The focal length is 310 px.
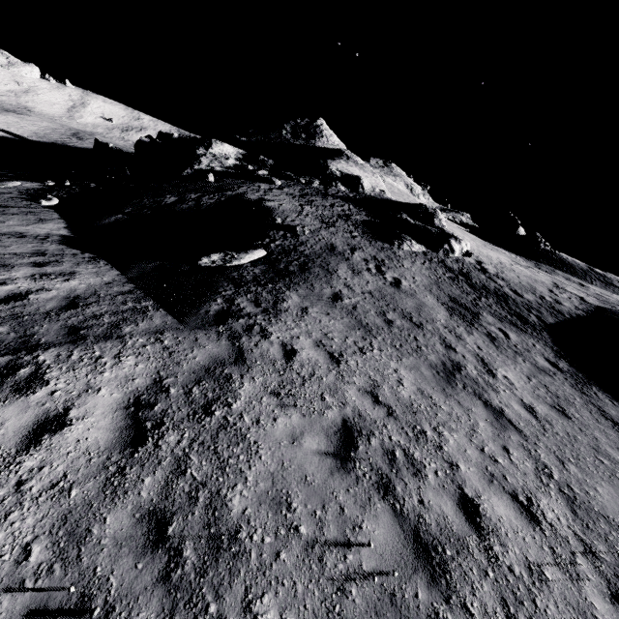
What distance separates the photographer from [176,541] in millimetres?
3279

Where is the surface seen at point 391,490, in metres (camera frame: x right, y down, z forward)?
(1.16, 2.57, 4.38)

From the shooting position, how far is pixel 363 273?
13.3 metres

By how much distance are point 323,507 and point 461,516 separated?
2017mm

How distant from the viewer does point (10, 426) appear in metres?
3.84

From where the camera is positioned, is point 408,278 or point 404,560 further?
point 408,278

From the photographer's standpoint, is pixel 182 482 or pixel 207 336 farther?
pixel 207 336

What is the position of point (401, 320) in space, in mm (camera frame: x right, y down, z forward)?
(3010, 362, 10086)

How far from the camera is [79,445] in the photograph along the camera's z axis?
3.91 meters

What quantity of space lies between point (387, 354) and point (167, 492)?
5.76 meters

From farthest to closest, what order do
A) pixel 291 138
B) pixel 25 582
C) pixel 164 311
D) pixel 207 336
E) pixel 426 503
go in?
pixel 291 138, pixel 164 311, pixel 207 336, pixel 426 503, pixel 25 582

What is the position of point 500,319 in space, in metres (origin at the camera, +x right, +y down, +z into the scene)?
(7.88, 0.42, 12.77)

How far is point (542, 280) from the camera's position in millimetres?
21375

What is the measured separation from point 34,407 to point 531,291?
70.4 feet

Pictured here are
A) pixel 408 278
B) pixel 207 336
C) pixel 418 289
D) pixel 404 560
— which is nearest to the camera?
pixel 404 560

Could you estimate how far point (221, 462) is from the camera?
415 cm

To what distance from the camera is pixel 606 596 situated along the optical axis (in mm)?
3930

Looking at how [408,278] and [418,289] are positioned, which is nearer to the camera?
[418,289]

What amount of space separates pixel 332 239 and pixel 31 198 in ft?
49.2

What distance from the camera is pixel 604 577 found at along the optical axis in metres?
4.14

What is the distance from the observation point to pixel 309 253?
1401 cm

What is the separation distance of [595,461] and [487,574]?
437 centimetres

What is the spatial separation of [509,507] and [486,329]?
26.2 feet
